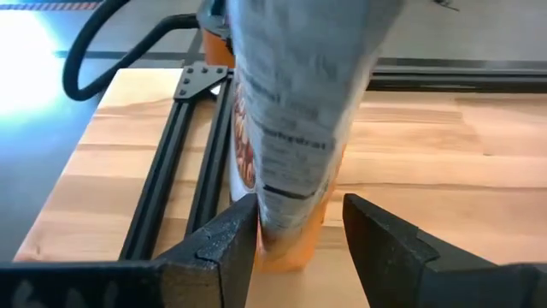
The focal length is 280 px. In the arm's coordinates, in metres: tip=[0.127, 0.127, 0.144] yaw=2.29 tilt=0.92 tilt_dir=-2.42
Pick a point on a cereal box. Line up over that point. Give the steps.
Cereal box: at (291, 128)
Spot straight below the gripper: (301, 204)
Gap right in the image ~ -0.006 m
Gap up in the image ~ -0.003 m
Image right, in the arm's axes = (cos(yaw), sin(yaw)) = (cos(2.29), sin(2.29)) = (-0.659, 0.752)
Image up, in the arm's axes = (-sin(yaw), cos(yaw)) = (-0.752, -0.659)
Move = gap right * image right + gap up * image up = -0.006 * (-0.659, 0.752) + (-0.003) * (-0.752, -0.659) = (0.006, -0.003) m
Target = tip + move = (0.127, 0.127) + (0.006, -0.003) = (0.133, 0.124) m
Length of the move = sqrt(0.006**2 + (-0.003)**2) = 0.007 m
Lined up to begin with (within 0.02 m)? 0.007 < 0.02, so yes
